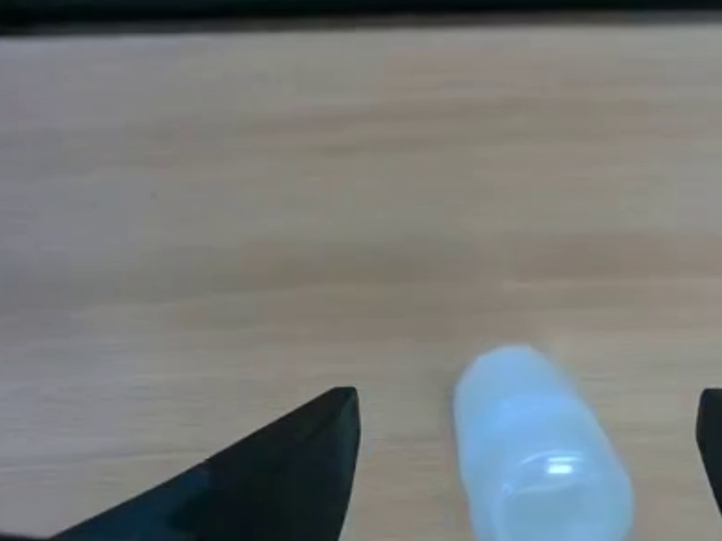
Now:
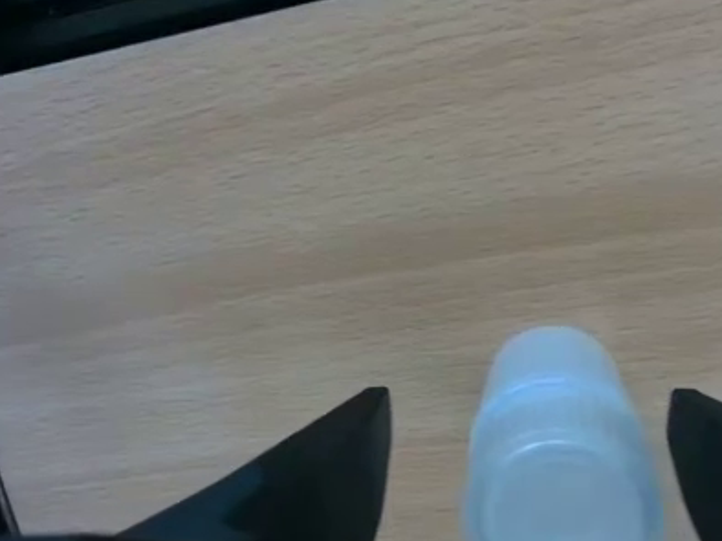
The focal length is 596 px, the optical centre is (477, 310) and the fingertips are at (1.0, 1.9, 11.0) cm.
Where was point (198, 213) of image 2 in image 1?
[188, 207]
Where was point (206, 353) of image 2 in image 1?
[177, 343]
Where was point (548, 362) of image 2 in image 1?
[525, 379]
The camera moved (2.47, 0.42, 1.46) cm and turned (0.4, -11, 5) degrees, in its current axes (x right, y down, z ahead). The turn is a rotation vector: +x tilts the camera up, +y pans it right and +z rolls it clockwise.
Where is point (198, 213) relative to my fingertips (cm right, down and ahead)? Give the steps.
In image 1: (188, 207)
Lens distortion: small
Corrected for the turn = (188, 207) rotated by (-0.4, 11, -5) degrees = (312, 237)
Shift in x = 312 − 198 = 114 px
Pixels from centre = 312 − 477 = -165 px
Depth = (focal length × move right − pixels from centre × move ahead) / shift = (596 × 2.47 − (-165) × 1.46) / 114 = (1472.12 − (-240.9)) / 114 = 1713.02 / 114 = 15.0 cm
Right of the camera = (x − centre x) × depth / focal length = (198 − 477) × 15.0 / 596 = -7.0 cm
Down from the camera = (y − centre y) × depth / focal length = (213 − 310) × 15.0 / 596 = -2.4 cm
From the fingertips = (right, down, depth) − fingertips = (-7.0, -2.4, 15.0) − (1.0, 1.9, 11.0) = (-8.0, -4.3, 4.0) cm
Between the fingers? no
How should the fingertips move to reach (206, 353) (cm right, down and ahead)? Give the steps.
In image 1: (177, 343)
Lens distortion: small
Corrected for the turn = (177, 343) rotated by (-0.4, 11, -5) degrees = (313, 364)
Shift in x = 313 − 206 = 107 px
Pixels from centre = 313 − 477 = -164 px
Depth = (focal length × move right − pixels from centre × move ahead) / shift = (596 × 2.47 − (-164) × 1.46) / 107 = (1472.12 − (-239.44)) / 107 = 1711.56 / 107 = 16.0 cm
Right of the camera = (x − centre x) × depth / focal length = (206 − 477) × 16.0 / 596 = -7.3 cm
Down from the camera = (y − centre y) × depth / focal length = (353 − 310) × 16.0 / 596 = 1.2 cm
From the fingertips = (right, down, depth) − fingertips = (-7.3, 1.2, 16.0) − (1.0, 1.9, 11.0) = (-8.3, -0.7, 5.0) cm
Between the fingers? no
